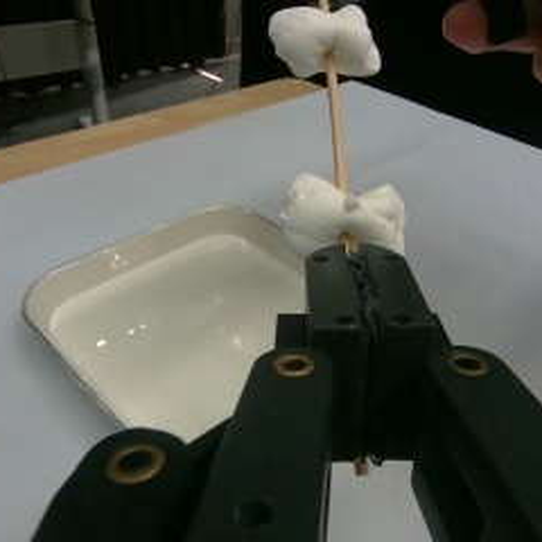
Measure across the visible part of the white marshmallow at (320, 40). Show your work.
True size ≈ 3.3 cm
Opposite edges: (274, 40), (371, 40)
Size in the image = 371 - 274 = 97 px
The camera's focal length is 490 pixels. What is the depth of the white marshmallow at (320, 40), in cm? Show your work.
Depth = focal length × true size / size in the image = 490 × 3.3 / 97 = 16.7 cm
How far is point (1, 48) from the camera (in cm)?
149.4
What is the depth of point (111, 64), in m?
2.07
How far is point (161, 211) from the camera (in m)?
0.35
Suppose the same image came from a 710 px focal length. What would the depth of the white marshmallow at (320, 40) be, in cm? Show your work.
Depth = focal length × true size / size in the image = 710 × 3.3 / 97 = 24.2 cm
